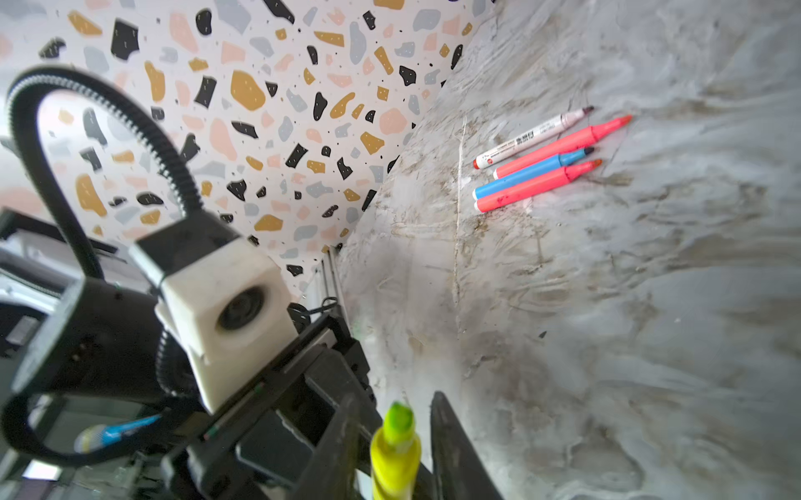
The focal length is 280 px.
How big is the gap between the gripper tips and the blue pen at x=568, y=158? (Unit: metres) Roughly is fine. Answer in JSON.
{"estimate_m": 0.25}
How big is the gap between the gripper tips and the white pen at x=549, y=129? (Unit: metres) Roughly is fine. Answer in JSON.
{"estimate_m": 0.29}
